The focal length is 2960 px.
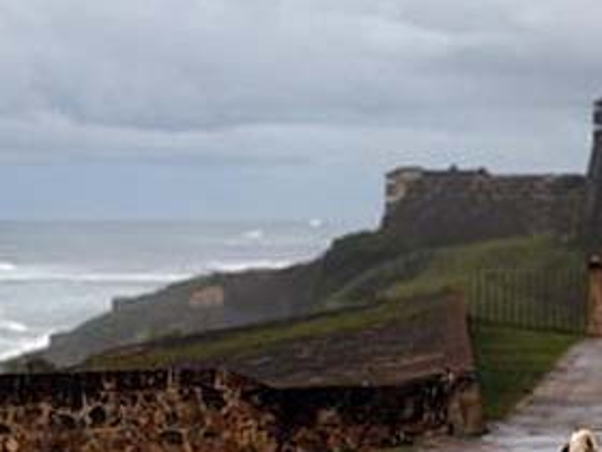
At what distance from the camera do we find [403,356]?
3193 cm

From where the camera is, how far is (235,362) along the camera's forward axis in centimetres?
3612

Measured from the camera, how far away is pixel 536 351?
37591mm

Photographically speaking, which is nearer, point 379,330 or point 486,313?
point 379,330

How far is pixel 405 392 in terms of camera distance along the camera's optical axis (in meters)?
24.3

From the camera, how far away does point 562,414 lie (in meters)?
26.8

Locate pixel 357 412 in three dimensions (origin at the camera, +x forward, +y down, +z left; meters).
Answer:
(24.33, 1.53, -0.47)

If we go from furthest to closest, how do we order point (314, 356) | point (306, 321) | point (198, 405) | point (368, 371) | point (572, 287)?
point (572, 287) > point (306, 321) > point (314, 356) > point (368, 371) > point (198, 405)

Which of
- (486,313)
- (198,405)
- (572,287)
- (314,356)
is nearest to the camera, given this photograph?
(198,405)

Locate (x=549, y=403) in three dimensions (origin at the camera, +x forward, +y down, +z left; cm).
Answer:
(2818, 169, -236)

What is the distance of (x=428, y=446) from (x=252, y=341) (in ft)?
59.6

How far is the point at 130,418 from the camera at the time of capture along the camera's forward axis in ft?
82.0

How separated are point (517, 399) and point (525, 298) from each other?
136ft

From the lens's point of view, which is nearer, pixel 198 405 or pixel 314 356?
pixel 198 405

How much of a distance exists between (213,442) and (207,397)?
1.25 ft

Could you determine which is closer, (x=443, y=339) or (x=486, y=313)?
(x=443, y=339)

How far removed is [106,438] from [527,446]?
3.99 m

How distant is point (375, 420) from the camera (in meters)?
24.3

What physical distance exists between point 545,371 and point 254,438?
927 centimetres

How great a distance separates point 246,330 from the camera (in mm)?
45154

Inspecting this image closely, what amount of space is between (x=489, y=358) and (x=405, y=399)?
10952 mm

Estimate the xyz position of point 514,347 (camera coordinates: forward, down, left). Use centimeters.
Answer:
(3828, 157, -277)

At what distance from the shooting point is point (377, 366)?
30.6 m
